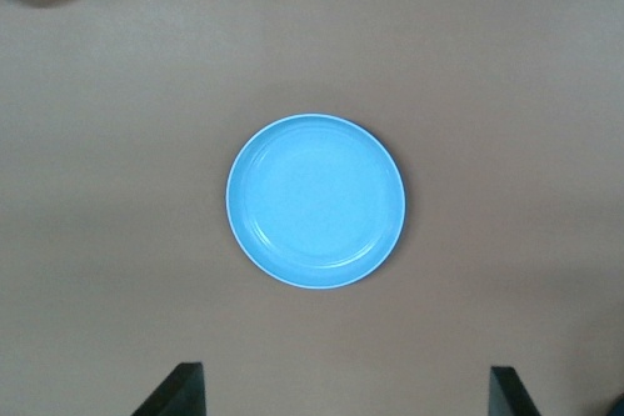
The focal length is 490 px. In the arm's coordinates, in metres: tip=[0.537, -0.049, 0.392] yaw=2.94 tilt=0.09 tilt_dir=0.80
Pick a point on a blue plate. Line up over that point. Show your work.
Blue plate: at (314, 200)
Spot straight below the gripper: (387, 189)
Offset right in the image ≈ -0.083 m
Offset up in the image ≈ -0.014 m
Image right, in the arm's axes = (cos(yaw), sin(yaw)) = (cos(2.94), sin(2.94)) = (-0.980, 0.200)
Image up, in the arm's axes = (-sin(yaw), cos(yaw)) = (-0.200, -0.980)
Move = offset right * image right + offset up * image up = -0.083 * (-0.980, 0.200) + (-0.014) * (-0.200, -0.980) = (0.084, -0.003) m
Target = tip + move = (0.537, -0.049) + (0.084, -0.003) = (0.621, -0.052) m
Length of the move = sqrt(0.084^2 + (-0.003)^2) = 0.084 m
Lined up already (within 0.02 m)? 0.084 >= 0.02, so no
